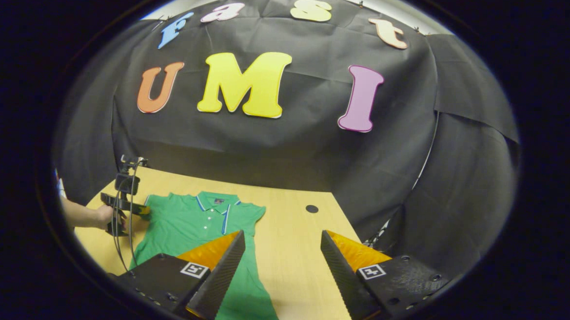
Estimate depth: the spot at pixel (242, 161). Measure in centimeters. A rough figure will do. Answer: Roughly 62 cm.
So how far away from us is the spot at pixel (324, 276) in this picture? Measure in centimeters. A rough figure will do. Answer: Roughly 28 cm.
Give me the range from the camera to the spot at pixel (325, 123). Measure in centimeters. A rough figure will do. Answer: Roughly 55 cm.
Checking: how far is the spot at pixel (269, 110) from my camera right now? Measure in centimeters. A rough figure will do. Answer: Roughly 54 cm.
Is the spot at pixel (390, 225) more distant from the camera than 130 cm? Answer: No.
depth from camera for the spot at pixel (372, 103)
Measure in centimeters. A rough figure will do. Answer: Roughly 50 cm.
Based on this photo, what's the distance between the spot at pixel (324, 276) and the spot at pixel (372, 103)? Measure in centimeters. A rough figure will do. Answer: Roughly 67 cm.
